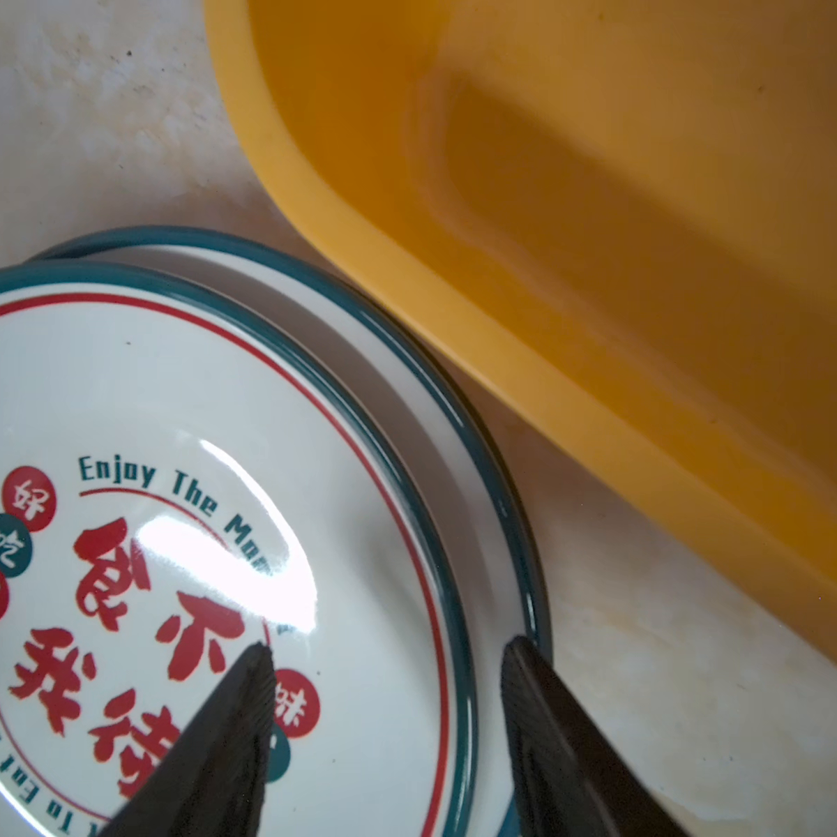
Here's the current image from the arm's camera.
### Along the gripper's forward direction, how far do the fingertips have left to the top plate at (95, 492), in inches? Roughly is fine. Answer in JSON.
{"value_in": 2}

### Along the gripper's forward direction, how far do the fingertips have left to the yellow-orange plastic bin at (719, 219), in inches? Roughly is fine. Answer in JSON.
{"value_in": 2}

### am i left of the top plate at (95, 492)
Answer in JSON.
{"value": false}

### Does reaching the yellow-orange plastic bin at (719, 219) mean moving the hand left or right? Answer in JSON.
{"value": "right"}

